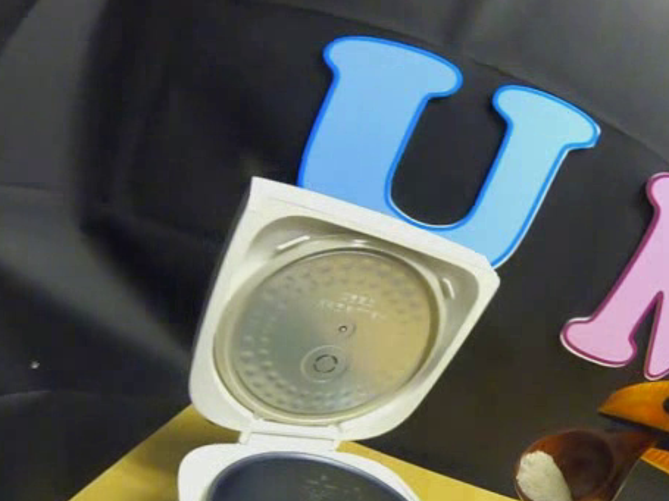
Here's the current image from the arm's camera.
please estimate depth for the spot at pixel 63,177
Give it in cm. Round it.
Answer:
63
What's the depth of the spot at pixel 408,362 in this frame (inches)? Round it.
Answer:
17
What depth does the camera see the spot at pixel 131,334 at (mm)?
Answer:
709
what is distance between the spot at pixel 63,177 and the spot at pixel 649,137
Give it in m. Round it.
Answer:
0.79
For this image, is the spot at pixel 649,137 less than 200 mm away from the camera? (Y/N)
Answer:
N
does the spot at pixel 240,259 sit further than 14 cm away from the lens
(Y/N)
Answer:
Y
